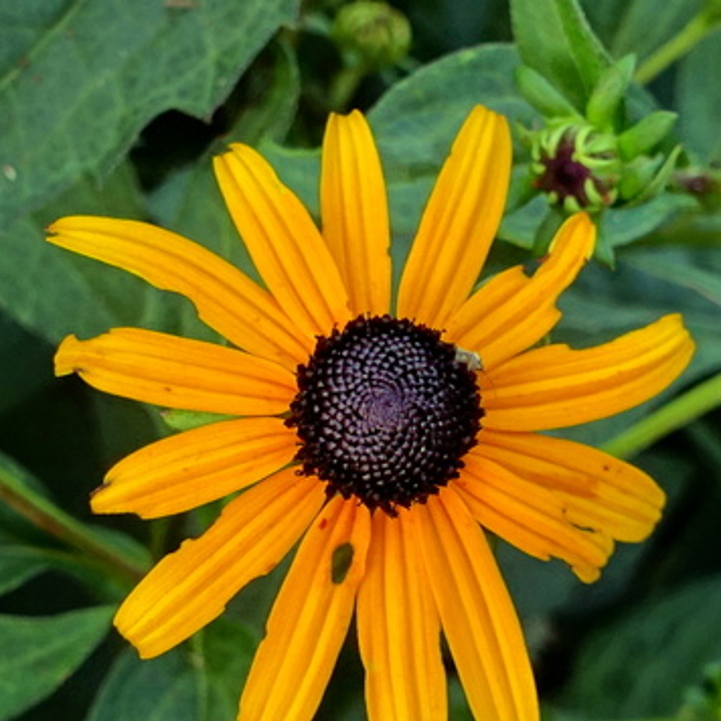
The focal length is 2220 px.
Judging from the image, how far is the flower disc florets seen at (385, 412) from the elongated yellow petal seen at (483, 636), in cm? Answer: 2.1 centimeters
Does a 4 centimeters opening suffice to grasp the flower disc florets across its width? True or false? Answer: true
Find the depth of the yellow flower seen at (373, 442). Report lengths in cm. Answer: 19.1 centimeters
